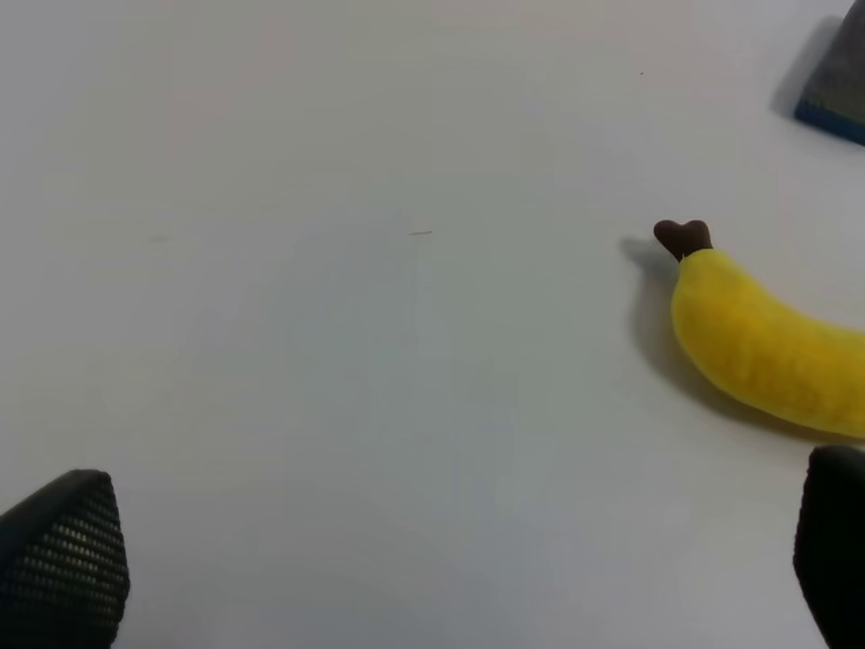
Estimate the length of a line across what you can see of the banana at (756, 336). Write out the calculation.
Physical span ≈ 4.9 cm
Opposite edges: (720, 389), (780, 302)
Span in the image = sqrt((780 - 720)^2 + (389 - 302)^2) = 106 px
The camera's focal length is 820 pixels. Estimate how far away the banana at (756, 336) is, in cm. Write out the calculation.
Depth = focal length * physical span / span in the image = 820 * 4.9 / 106 = 37.9 cm
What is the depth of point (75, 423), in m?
0.397
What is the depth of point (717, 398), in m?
0.409
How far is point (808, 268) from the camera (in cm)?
45.4
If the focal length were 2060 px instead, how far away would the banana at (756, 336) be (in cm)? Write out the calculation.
Depth = focal length * physical span / span in the image = 2060 * 4.9 / 106 = 95.2 cm
